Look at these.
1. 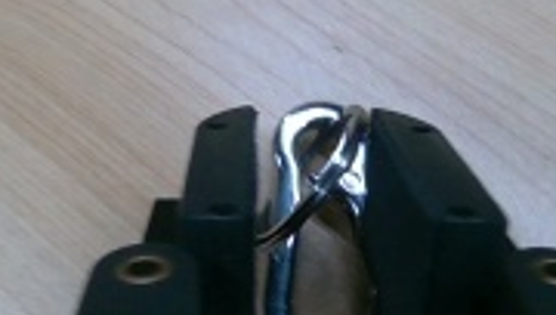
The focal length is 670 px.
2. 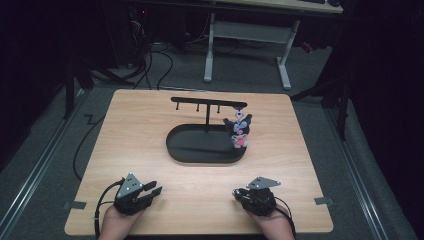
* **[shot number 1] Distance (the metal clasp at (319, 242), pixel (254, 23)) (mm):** 58
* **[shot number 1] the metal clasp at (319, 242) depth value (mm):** 104
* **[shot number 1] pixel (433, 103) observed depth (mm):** 133
